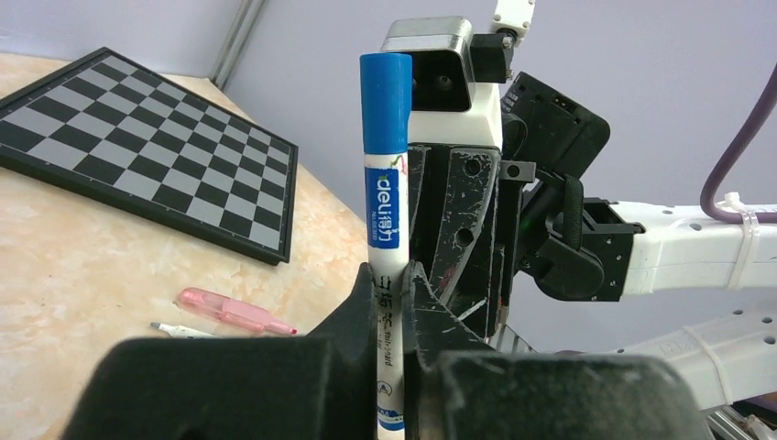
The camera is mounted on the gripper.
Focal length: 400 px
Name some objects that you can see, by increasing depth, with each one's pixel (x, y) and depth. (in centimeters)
white marker pen: [175, 331], 33.5 cm
pink pen: [239, 313], 38.1 cm
black chessboard: [103, 126], 45.2 cm

